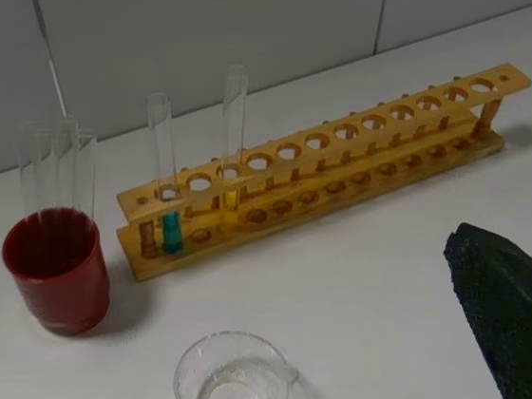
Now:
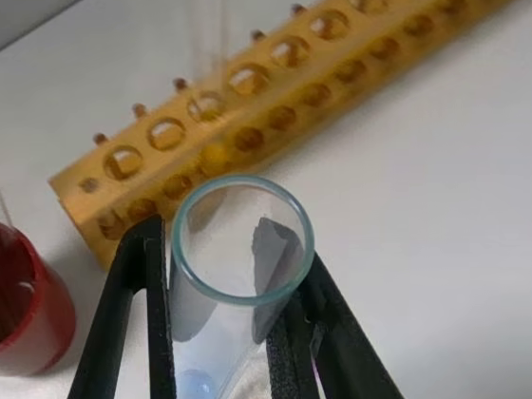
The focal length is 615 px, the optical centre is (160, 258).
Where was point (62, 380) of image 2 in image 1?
[85, 343]
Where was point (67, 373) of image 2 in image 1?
[90, 340]
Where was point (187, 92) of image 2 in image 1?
[217, 162]
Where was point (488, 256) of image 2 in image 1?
[412, 317]
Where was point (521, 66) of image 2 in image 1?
[456, 206]
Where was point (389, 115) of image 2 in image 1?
[358, 220]
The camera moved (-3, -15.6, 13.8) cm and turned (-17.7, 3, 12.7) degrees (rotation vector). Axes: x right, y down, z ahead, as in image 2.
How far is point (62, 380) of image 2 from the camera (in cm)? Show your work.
Same point in image 1: (85, 343)
Lens distortion: small
Without the rotation = (85, 343) rotated by (17.7, -3, -12.7) degrees = (52, 171)
Parallax in y = 171 - 380 = -209 px
Pixels from centre = 171 - 258 = -87 px
Depth = (focal length × move down - pixels from centre × move ahead) / parallax = (615 × (-15.6) - (-87) × 13.8) / (-209) = (-9594 - (-1200.6)) / (-209) = -8393.4 / (-209) = 40.2 cm
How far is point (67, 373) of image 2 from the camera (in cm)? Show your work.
Same point in image 1: (90, 340)
Lens distortion: small
Without the rotation = (90, 340) rotated by (17.7, -3, -12.7) degrees = (56, 167)
Parallax in y = 167 - 373 = -206 px
Pixels from centre = 167 - 258 = -91 px
Depth = (focal length × move down - pixels from centre × move ahead) / parallax = (615 × (-15.6) - (-91) × 13.8) / (-206) = (-9594 - (-1255.8)) / (-206) = -8338.2 / (-206) = 40.5 cm
